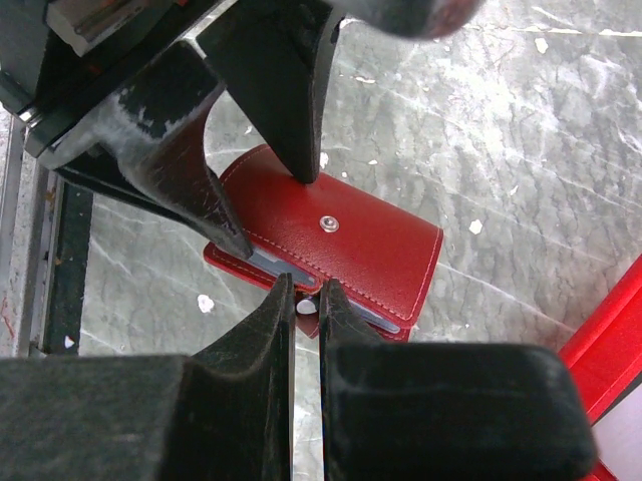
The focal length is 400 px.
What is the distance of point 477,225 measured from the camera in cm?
22.2

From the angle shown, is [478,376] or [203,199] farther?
[203,199]

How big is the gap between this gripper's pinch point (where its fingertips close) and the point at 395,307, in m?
0.04

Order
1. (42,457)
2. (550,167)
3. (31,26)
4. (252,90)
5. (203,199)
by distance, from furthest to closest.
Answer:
(550,167)
(252,90)
(203,199)
(31,26)
(42,457)

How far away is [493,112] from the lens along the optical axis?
0.736ft

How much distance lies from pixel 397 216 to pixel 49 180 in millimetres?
214

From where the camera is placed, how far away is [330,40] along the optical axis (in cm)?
12.7

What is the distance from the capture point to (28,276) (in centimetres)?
23.3

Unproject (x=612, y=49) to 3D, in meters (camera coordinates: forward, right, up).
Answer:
(0.223, 0.162, 0.108)

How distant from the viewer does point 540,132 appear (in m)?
0.22

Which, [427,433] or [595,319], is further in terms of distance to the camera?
[595,319]

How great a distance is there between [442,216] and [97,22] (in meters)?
0.19

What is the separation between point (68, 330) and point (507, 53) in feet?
1.03

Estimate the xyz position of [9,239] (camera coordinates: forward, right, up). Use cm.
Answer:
(23.2, -19.0, -0.1)

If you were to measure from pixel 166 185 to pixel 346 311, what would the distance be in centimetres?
5.7

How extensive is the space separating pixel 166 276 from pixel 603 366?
228mm

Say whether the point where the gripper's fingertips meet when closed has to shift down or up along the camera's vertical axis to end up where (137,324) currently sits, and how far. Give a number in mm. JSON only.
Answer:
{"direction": "down", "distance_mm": 33}

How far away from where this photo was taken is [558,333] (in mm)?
217

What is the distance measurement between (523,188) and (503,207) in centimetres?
1.6

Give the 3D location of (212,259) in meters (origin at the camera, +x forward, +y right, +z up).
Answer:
(0.174, -0.051, -0.009)

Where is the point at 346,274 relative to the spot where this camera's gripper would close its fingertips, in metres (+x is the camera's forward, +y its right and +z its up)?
(0.015, 0.011, 0.002)

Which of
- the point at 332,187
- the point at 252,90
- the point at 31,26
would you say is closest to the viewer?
the point at 31,26

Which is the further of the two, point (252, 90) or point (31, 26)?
point (252, 90)

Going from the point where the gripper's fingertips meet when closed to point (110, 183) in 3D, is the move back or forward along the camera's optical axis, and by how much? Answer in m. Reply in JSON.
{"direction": "back", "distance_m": 0.018}

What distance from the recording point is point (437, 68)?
22.7cm

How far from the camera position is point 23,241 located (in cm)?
23.2

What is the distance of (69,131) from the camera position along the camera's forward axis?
97mm
